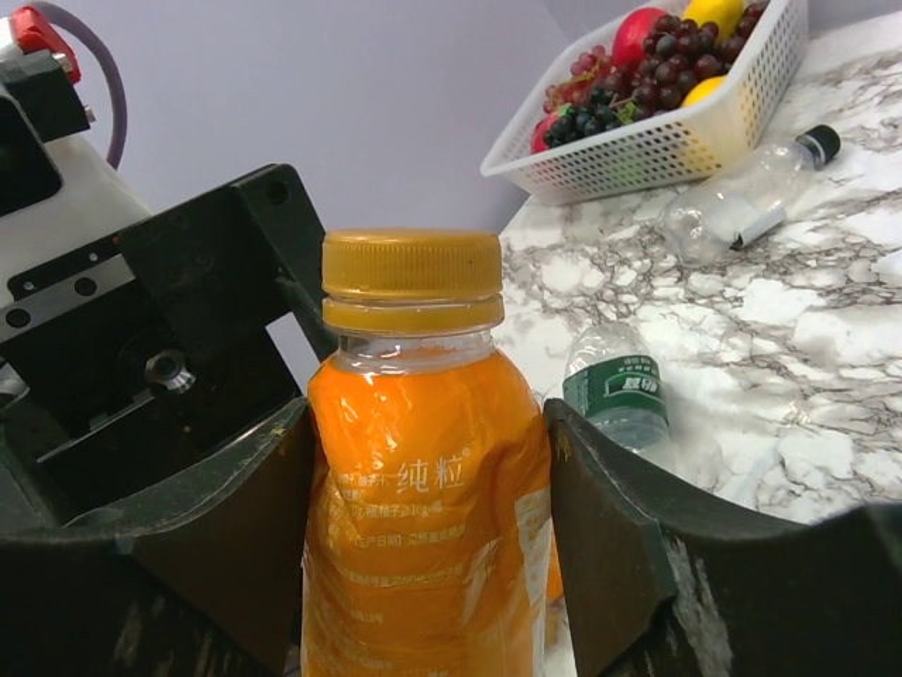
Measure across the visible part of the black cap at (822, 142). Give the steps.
Actual span ~ 3.0 cm
Edge pixels: (811, 129), (835, 157)
Apparent span = sqrt((835 - 811)**2 + (157 - 129)**2) = 37 px
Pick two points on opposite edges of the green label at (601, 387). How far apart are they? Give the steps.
Actual span ~ 7.3 cm
Edge pixels: (564, 387), (661, 387)
Apparent span = 661 - 564 = 97 px
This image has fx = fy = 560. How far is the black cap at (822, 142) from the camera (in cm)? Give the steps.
Distance from the camera = focal length * actual span / apparent span = 560 * 3.0 / 37 = 45.4 cm
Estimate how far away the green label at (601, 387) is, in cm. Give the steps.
Distance from the camera = focal length * actual span / apparent span = 560 * 7.3 / 97 = 42.1 cm
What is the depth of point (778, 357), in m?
0.388
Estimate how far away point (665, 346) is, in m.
0.467
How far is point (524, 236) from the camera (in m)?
0.757
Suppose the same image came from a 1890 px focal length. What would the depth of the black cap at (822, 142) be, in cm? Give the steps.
Distance from the camera = focal length * actual span / apparent span = 1890 * 3.0 / 37 = 153.2 cm
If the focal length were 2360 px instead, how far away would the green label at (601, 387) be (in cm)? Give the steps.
Distance from the camera = focal length * actual span / apparent span = 2360 * 7.3 / 97 = 177.6 cm
